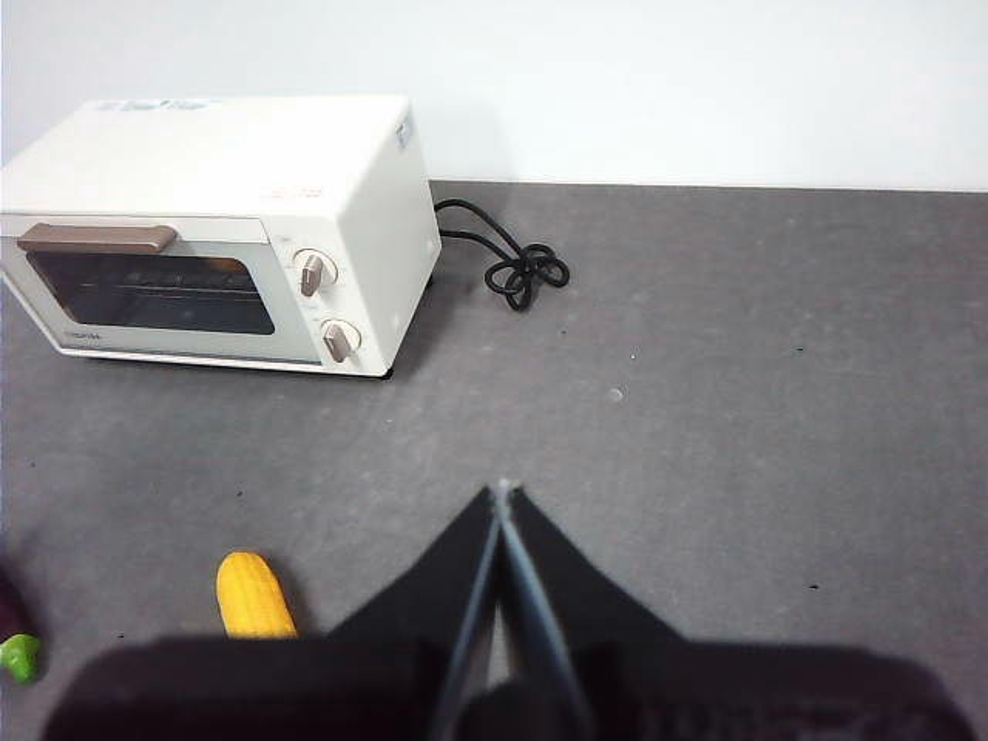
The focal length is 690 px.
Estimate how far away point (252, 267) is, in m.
0.59
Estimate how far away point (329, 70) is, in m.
0.88
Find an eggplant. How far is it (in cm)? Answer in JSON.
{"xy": [19, 649], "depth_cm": 50.0}
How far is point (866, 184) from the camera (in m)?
0.85
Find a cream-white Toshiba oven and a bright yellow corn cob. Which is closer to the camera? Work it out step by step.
Cream-white Toshiba oven: at (252, 232), depth: about 56.2 cm
Bright yellow corn cob: at (249, 593), depth: about 50.3 cm
Depths: 50.3 < 56.2
Closer to the camera: bright yellow corn cob
